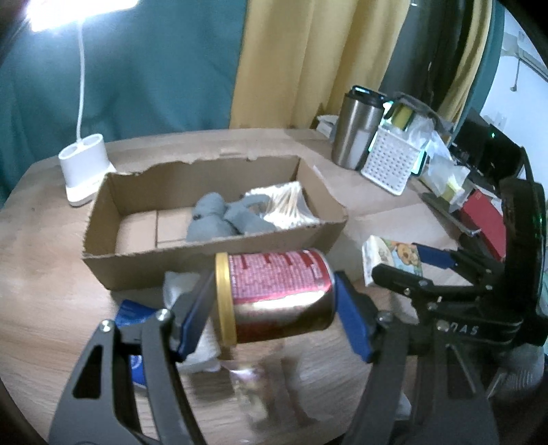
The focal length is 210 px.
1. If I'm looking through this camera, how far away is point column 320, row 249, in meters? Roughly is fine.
0.23 meters
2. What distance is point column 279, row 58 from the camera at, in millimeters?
363 millimeters
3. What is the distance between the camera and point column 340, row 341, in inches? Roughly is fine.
7 inches
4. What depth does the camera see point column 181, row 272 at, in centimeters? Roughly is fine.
17 centimeters
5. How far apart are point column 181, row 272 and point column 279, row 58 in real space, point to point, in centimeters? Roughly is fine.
46 centimeters
